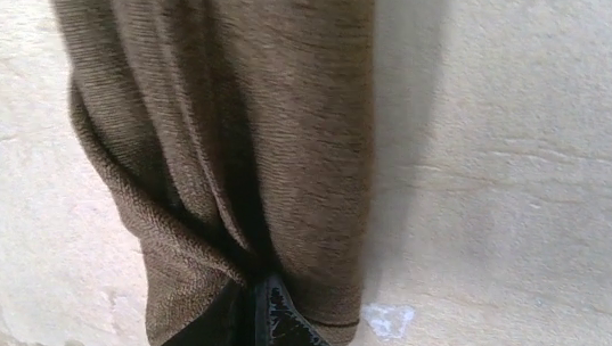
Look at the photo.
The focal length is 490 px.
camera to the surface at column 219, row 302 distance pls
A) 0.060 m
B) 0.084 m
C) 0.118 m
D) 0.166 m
C)

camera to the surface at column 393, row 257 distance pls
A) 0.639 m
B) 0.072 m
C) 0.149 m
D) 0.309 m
C)

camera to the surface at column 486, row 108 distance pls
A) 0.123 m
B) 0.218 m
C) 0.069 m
A)

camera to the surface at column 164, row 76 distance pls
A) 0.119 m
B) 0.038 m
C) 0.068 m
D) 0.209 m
A)

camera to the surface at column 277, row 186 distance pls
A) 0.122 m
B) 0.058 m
A)

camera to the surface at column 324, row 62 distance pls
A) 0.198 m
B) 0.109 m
B)

